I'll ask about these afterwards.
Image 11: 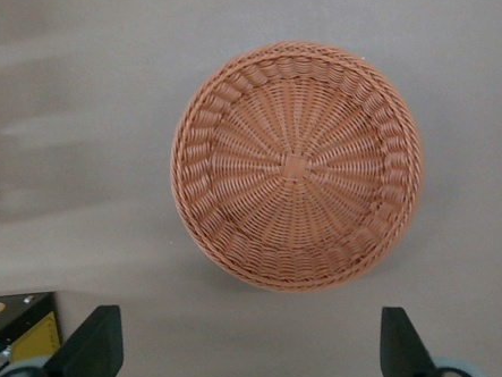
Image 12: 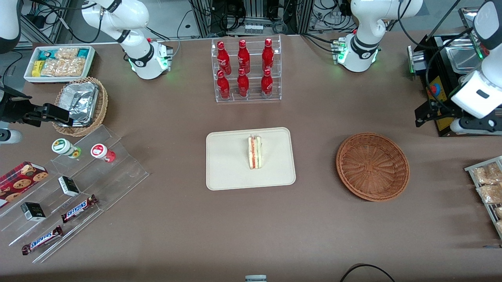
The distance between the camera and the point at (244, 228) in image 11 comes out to 56.9 cm.
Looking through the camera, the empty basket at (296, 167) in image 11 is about 54.9 cm away.
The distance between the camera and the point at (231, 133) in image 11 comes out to 55.2 cm.
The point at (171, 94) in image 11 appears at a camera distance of 56.5 cm.
